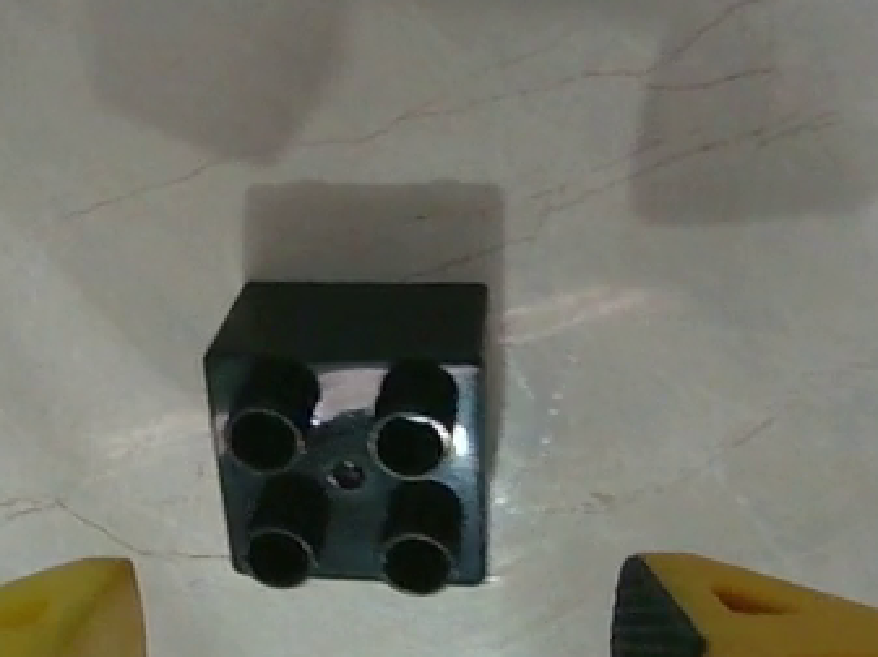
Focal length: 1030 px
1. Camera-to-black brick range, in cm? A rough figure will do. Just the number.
12
